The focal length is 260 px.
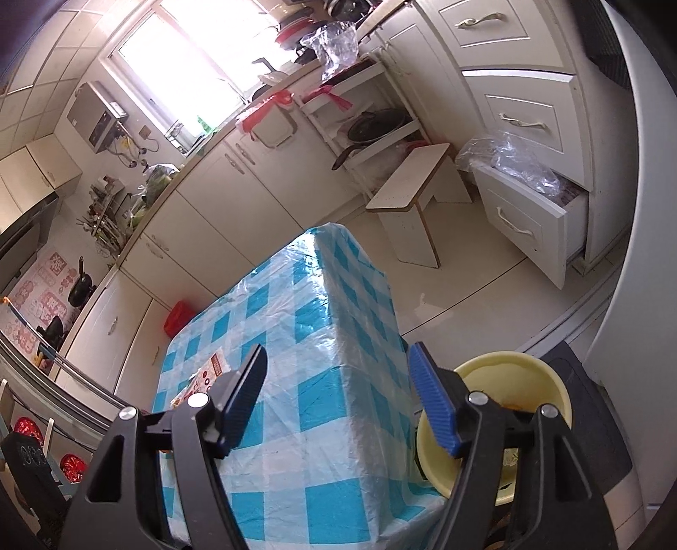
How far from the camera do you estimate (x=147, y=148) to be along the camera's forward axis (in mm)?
1309

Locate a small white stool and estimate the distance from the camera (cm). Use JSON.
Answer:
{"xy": [414, 199], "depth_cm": 67.2}

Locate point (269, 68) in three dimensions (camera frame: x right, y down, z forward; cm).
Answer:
(-41.2, -128.6, 111.5)

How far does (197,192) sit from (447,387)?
1.402 meters

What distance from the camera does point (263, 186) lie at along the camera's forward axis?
1.188 m

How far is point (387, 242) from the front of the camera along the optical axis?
1047mm

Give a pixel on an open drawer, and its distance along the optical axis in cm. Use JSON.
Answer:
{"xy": [529, 216], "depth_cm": 42.6}

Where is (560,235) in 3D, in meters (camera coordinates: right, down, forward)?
(0.411, -0.089, 0.346)

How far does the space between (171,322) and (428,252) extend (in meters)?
1.503

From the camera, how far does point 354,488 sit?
0.501 feet

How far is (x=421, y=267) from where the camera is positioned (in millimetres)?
855

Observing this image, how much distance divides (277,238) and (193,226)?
0.489m

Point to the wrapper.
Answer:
(211, 372)

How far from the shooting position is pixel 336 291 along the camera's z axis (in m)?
0.357

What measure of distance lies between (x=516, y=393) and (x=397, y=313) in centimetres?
49.2

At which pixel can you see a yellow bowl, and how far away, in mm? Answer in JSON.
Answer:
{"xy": [507, 381], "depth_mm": 322}

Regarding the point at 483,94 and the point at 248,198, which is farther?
the point at 248,198

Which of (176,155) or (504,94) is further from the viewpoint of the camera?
(176,155)

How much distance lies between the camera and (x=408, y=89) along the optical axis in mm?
723

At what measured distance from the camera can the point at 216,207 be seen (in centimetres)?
121.3

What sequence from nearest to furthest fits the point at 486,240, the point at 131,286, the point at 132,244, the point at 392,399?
the point at 392,399 → the point at 486,240 → the point at 132,244 → the point at 131,286
